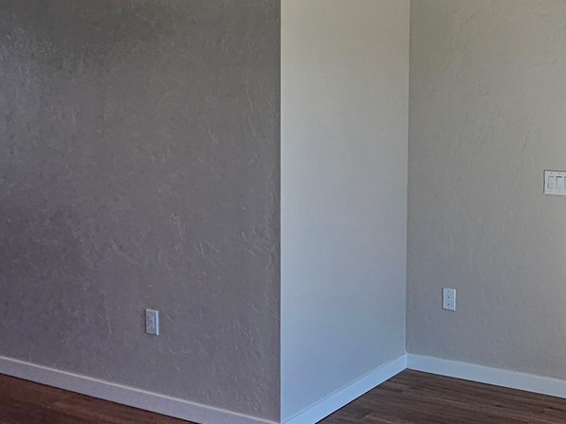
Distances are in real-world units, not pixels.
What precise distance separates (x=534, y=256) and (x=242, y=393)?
152 cm

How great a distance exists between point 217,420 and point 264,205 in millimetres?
1027

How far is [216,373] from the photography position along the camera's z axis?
4.04 metres

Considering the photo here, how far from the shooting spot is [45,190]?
15.0 ft

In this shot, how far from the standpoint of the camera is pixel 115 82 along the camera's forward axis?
422 centimetres

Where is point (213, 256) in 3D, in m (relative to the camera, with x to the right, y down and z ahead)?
(-0.27, 0.19, 3.97)

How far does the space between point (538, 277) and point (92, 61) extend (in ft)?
7.77

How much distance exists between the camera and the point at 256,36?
3673 mm

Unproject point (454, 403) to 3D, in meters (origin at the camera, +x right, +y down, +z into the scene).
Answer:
(0.85, 0.94, 4.12)

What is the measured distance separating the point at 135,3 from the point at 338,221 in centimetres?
135

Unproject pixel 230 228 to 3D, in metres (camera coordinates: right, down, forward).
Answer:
(-0.20, 0.07, 3.89)

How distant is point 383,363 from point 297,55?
174cm

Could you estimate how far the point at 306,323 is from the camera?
12.9ft

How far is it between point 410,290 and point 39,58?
7.12 ft

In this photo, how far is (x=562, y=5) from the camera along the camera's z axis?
382 centimetres

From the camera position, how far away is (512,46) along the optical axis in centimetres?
401

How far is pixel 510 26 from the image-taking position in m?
4.00

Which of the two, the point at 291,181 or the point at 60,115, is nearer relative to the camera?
the point at 291,181

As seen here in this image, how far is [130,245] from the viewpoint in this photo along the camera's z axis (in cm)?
428

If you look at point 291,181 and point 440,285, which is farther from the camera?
point 440,285
